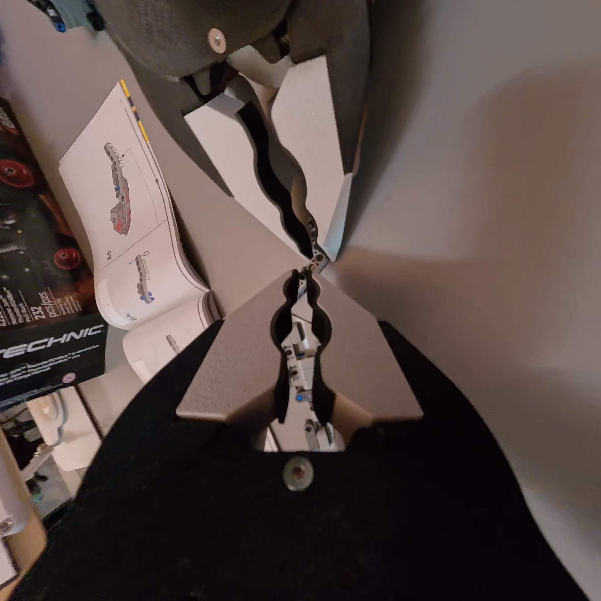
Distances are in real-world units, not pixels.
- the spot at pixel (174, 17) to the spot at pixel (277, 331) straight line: 11cm
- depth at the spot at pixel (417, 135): 14cm
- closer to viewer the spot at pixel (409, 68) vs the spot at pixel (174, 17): The spot at pixel (174, 17)
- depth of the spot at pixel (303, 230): 15cm
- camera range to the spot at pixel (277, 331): 10cm
